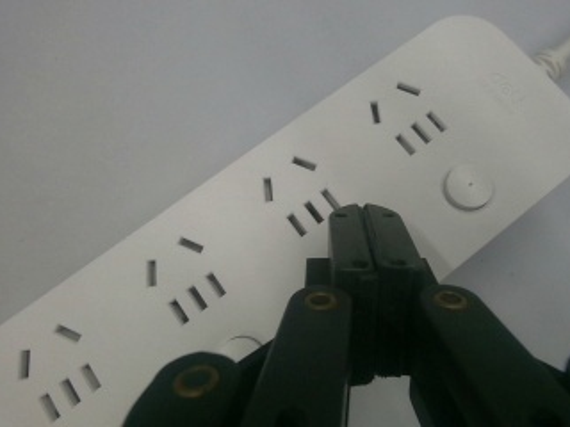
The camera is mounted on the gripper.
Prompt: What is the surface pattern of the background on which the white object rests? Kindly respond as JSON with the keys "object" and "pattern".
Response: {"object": "background surface", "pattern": "plain"}

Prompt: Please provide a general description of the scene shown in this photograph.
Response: A white power strip lies diagonally across a plain, pale surface, with a white cable leaving its upper right end. A dark gripper with closed fingers and brass-coloured pivots reaches in from the bottom of the view and covers part of the strip.

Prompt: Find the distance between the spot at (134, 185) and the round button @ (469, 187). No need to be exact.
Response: 125 mm

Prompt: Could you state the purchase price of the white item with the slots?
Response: The photo cannot show its price.

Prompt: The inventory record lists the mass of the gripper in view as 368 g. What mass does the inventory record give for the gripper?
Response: The inventory record gives the gripper's mass as 368 g.

